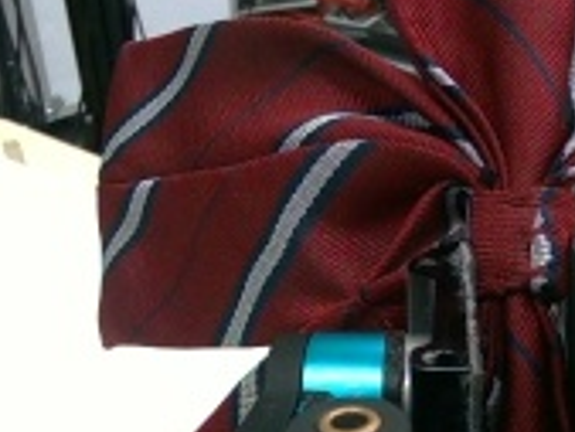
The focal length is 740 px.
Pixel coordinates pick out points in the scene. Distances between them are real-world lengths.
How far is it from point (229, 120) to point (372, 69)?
31 millimetres

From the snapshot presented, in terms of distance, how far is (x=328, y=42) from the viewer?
126 mm

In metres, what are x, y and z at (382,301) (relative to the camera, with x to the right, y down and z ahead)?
(0.014, 0.013, 0.110)

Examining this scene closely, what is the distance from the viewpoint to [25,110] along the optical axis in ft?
4.38

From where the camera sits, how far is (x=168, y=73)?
0.15 meters

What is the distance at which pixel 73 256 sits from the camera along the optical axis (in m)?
0.48

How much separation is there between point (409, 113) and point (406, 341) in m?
0.04

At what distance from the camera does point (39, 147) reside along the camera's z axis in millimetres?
679

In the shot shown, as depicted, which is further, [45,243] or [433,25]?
[45,243]

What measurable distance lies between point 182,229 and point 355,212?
36mm

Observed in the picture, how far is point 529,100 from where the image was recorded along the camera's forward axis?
100 mm

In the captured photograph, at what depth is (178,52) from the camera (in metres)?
0.15

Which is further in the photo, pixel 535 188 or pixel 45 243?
pixel 45 243

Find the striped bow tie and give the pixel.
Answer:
(406,110)

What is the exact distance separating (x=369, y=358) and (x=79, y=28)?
1404 millimetres

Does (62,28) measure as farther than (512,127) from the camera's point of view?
Yes

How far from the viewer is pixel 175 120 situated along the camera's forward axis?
0.14 meters

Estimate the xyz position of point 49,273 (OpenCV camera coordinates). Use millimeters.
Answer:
(-134, 35, 465)
